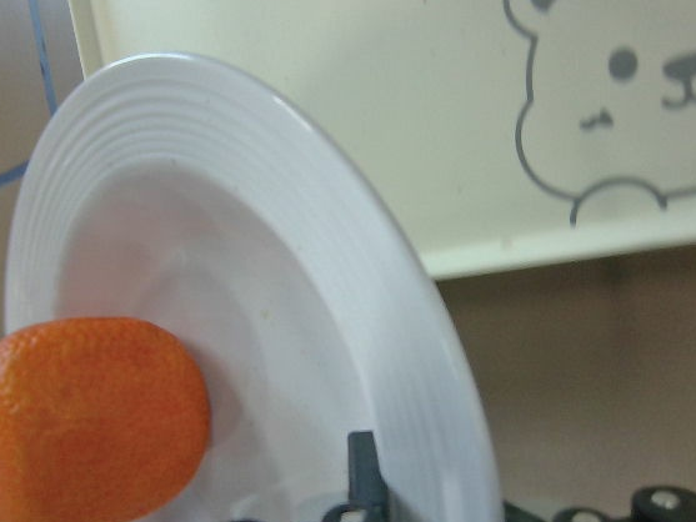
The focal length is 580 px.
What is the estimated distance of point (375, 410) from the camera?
0.390ft

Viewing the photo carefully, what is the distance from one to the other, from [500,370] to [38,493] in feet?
0.56

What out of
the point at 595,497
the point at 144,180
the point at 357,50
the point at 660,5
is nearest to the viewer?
the point at 144,180

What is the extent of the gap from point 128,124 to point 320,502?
12.2cm

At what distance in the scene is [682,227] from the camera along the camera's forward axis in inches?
7.68

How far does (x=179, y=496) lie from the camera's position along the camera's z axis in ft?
0.74

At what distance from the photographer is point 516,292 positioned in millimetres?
233

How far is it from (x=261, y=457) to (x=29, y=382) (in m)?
0.08

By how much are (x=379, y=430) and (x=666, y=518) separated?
0.05 meters

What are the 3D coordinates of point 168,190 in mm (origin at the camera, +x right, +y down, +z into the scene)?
(-50, -19, 160)

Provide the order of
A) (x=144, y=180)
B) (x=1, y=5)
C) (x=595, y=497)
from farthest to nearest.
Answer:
(x=1, y=5) → (x=595, y=497) → (x=144, y=180)

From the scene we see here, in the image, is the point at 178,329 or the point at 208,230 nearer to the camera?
the point at 208,230

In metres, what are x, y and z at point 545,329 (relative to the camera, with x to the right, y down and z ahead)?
(0.077, 0.027, 0.227)

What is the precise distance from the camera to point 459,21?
23.1 centimetres

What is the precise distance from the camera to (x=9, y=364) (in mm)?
167

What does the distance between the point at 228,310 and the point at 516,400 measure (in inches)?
4.95

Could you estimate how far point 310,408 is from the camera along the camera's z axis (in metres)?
0.17

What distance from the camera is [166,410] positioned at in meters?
0.20

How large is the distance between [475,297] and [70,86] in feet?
1.07

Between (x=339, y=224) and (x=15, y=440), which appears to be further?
(x=15, y=440)

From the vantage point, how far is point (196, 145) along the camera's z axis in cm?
13.7

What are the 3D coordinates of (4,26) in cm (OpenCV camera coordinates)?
(-27.0, -18.4, 45.1)

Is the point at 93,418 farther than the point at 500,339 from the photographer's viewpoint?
No
